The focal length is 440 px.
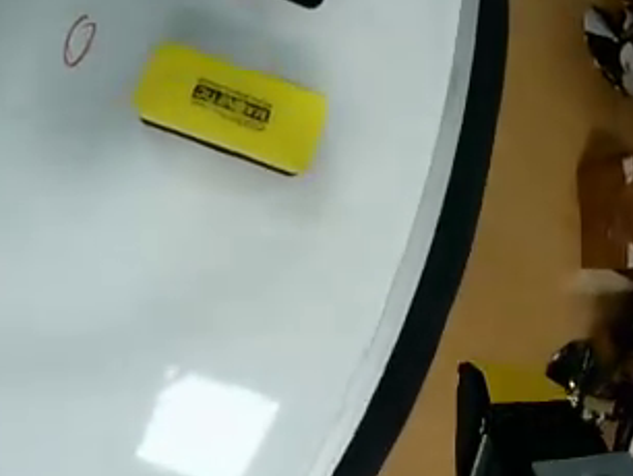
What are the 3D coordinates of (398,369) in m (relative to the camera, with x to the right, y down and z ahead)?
(0.060, 0.091, 0.292)

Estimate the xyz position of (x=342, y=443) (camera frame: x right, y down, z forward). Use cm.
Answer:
(2.4, 14.2, 27.9)

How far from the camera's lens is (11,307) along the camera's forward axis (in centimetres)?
22.1

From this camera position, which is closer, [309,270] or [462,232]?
[309,270]

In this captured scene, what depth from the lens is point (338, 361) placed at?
10.94 inches

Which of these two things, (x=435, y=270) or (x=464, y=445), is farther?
(x=435, y=270)

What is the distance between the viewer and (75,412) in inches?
9.13

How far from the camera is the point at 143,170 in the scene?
9.67 inches

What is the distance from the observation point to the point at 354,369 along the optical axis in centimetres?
28.1

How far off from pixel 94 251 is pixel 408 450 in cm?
120.2

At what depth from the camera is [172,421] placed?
249 mm

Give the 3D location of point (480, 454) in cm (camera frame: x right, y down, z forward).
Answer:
(3.5, 4.3, 7.6)

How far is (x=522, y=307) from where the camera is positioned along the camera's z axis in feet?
4.227

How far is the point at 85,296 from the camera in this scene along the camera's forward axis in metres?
0.235

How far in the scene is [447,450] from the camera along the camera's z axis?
1.213m

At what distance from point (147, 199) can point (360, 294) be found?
0.147 meters

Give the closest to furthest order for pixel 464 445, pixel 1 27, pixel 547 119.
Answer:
pixel 464 445 → pixel 1 27 → pixel 547 119

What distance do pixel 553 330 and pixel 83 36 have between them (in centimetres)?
154.3

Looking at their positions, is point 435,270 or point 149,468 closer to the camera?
point 149,468

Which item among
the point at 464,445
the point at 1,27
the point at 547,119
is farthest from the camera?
the point at 547,119

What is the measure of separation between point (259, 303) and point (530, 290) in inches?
50.37

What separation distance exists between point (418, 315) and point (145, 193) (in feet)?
0.650

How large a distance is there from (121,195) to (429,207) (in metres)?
0.203
